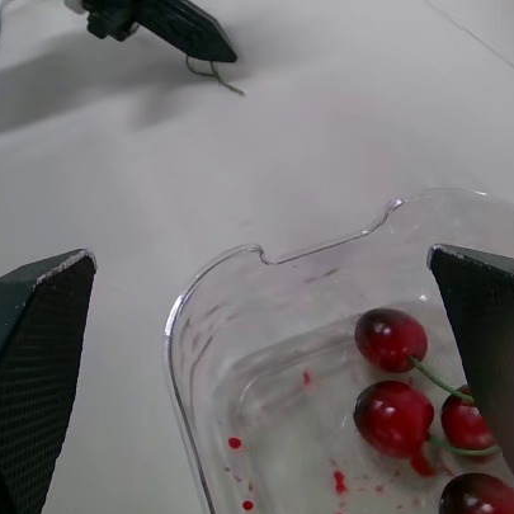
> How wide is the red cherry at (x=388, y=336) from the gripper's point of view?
3.1 cm
